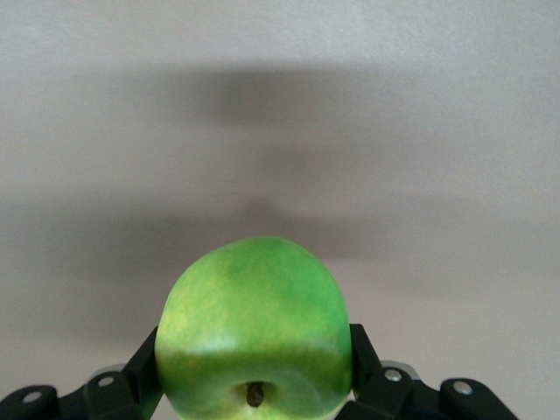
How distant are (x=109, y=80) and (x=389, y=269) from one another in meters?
0.23

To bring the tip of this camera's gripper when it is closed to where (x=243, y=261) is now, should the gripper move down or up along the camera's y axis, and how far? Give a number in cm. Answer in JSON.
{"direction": "up", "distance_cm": 4.1}

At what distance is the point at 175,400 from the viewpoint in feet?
0.40

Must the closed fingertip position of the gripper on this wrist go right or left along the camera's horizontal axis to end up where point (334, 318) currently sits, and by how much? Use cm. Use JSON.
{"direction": "right", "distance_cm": 3.0}

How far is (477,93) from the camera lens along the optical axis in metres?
0.20

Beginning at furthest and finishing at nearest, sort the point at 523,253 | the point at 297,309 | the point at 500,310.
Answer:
the point at 500,310 → the point at 523,253 → the point at 297,309

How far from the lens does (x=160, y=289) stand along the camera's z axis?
277 millimetres

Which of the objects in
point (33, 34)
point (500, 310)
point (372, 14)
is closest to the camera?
point (372, 14)

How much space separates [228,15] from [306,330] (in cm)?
17.5

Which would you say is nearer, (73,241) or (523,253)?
(523,253)

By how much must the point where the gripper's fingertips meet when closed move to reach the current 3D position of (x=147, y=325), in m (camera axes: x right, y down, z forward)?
(-0.107, 0.040, 0.130)

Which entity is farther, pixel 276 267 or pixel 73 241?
pixel 73 241

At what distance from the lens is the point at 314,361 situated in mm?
114

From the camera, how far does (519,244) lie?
232 mm

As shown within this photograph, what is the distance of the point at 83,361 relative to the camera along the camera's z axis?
321mm

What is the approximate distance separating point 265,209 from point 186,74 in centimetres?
10.1

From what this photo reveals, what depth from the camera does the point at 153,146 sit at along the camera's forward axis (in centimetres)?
22.8

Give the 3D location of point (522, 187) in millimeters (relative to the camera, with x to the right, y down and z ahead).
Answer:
(155, -15, 216)

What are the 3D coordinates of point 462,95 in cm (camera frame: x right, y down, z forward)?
(10.6, -6.8, 19.7)

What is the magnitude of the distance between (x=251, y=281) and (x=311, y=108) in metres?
0.13

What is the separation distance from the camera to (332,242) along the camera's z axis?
24.5 cm

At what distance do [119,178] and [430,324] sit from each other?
0.26m

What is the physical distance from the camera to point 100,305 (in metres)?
0.29

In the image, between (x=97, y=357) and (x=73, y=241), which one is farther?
(x=97, y=357)

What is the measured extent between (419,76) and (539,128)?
79 mm

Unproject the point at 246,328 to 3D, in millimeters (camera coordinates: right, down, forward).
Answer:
(-12, 39, 111)

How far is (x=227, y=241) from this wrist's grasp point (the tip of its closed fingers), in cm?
10.1
